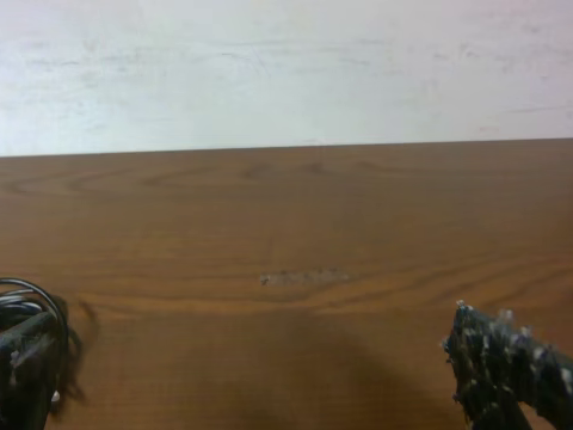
What margin of depth does point (90,43) have over point (225,303)? ~17.5 cm
What margin of depth does point (498,192) have over point (515,305)? ~15.7 cm
depth of point (166,197) ~47.2 cm
Estimate the camera's range to point (67,106). ~54.1 cm
How far into the scene is point (479,198), counting from the camera? ~48.3 cm
